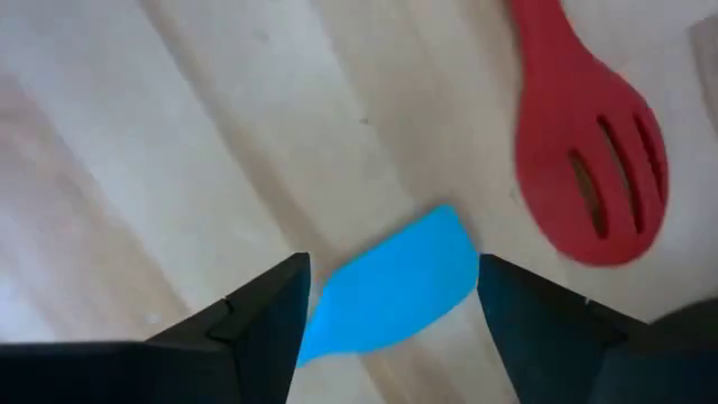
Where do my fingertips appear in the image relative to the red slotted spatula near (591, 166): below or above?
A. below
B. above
A
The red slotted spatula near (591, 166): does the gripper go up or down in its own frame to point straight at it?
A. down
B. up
B
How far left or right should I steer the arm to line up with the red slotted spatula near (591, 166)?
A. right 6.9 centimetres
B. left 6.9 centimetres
A
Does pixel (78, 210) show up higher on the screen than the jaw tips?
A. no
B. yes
B
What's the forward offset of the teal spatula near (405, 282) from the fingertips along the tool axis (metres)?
0.019 metres
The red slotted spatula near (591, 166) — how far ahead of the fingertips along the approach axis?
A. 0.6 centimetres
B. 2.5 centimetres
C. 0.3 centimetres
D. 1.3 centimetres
B
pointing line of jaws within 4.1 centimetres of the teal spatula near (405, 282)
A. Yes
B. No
A
